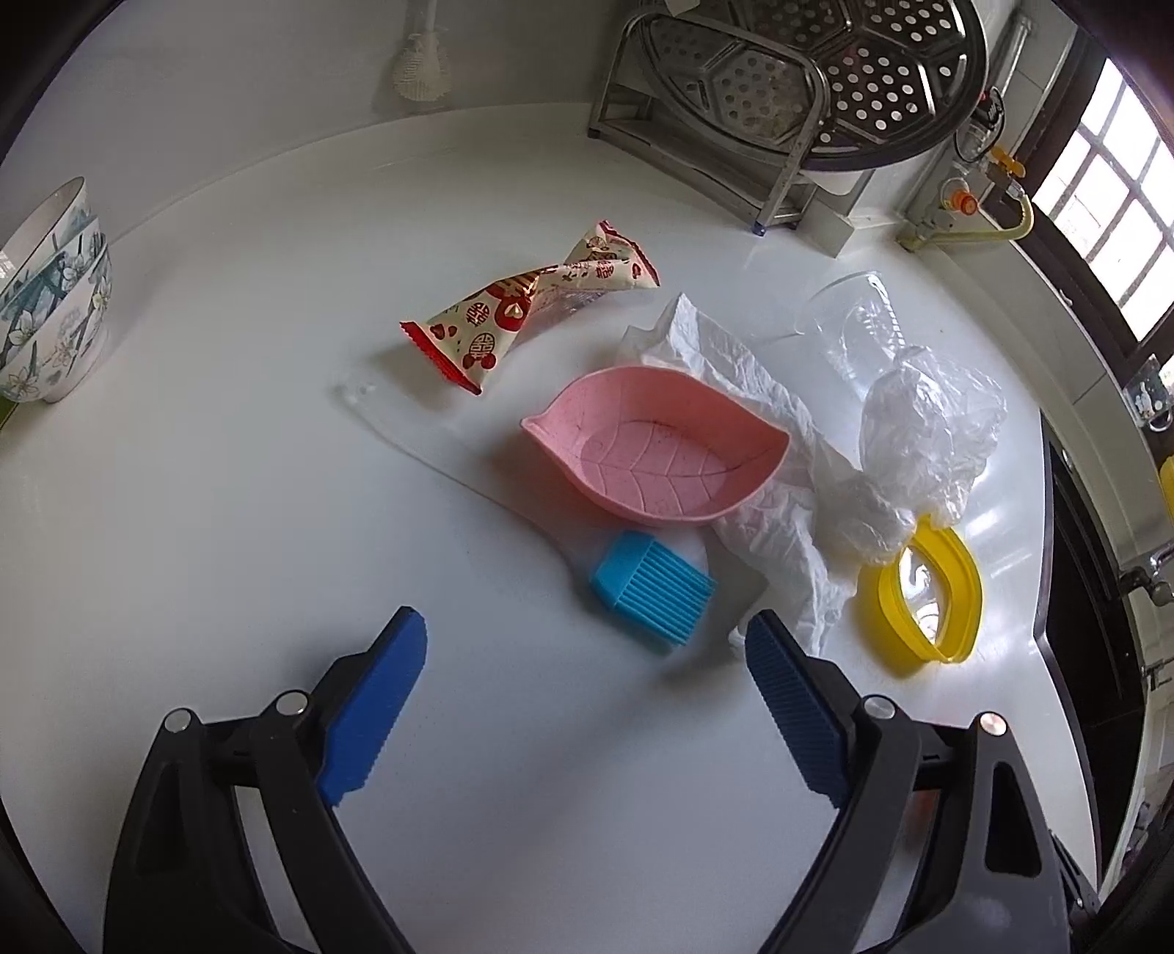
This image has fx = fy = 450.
### Tell me the distance from the viewpoint to the red-patterned snack wrapper. In cm, please.
16.6 centimetres

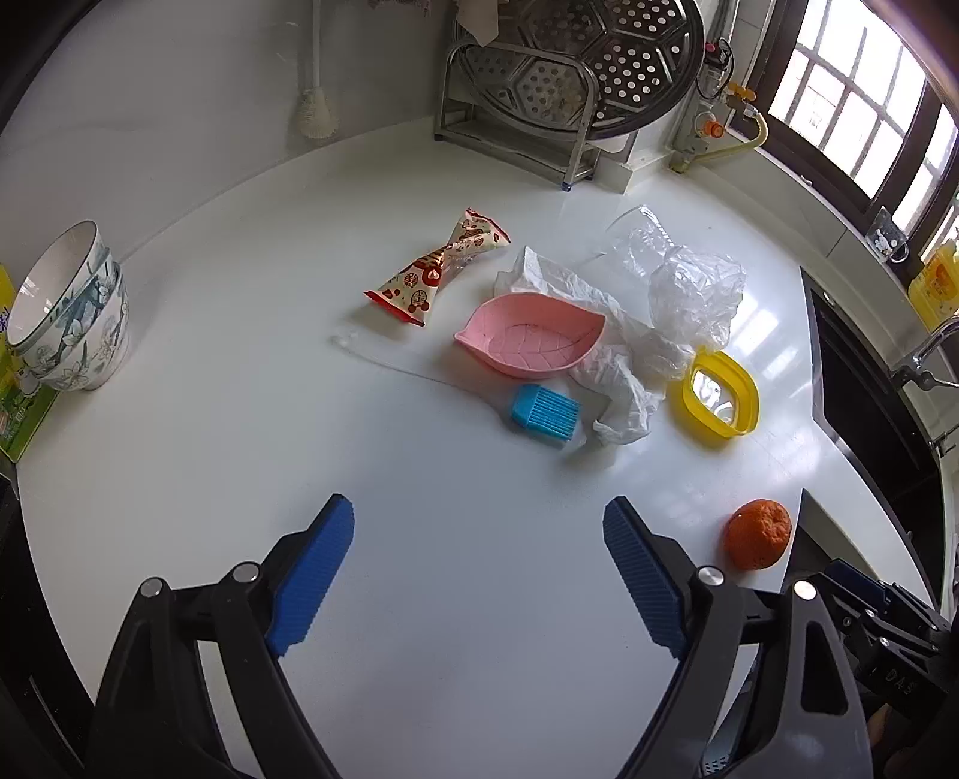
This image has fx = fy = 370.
### Tell me the distance from the viewpoint to the red-printed wrapper. In cm, please.
23.4 centimetres

